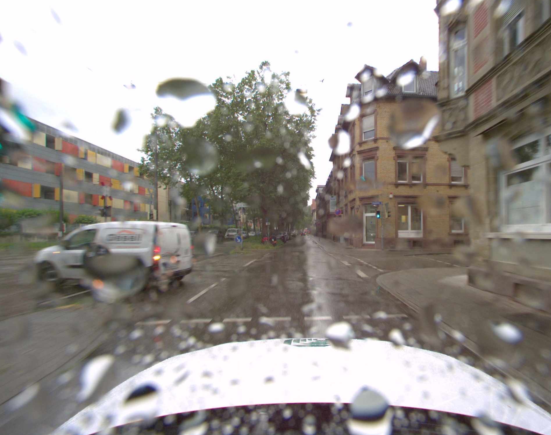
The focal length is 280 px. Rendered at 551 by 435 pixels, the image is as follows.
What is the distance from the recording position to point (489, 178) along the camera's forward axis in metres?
5.87

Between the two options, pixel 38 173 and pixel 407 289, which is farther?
pixel 38 173

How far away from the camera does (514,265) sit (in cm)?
498

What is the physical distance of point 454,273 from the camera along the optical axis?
831cm

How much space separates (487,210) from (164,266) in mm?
7779

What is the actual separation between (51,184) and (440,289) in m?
39.5

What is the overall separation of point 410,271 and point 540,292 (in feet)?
16.4

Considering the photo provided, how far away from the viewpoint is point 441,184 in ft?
66.2

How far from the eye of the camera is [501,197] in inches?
226

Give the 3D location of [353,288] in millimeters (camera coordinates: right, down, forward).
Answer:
(2051, 1838, 7104)

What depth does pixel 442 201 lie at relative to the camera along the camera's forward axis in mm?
20115

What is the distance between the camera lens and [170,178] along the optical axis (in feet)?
102

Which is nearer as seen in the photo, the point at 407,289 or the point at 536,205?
the point at 536,205

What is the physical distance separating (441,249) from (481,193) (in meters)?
15.1

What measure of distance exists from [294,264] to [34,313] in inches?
334

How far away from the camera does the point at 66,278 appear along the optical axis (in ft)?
27.2

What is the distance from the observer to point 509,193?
570 cm

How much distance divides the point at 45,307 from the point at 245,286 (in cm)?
1899

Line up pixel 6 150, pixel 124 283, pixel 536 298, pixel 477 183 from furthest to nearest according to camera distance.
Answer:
pixel 124 283
pixel 477 183
pixel 536 298
pixel 6 150

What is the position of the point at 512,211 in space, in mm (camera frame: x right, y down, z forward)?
(5142, -135, 5640)

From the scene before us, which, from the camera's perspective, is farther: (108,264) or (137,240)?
(137,240)

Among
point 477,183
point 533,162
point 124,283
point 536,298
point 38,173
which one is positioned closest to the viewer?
point 536,298

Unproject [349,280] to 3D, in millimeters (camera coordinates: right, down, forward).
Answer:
(2199, 1852, 8102)
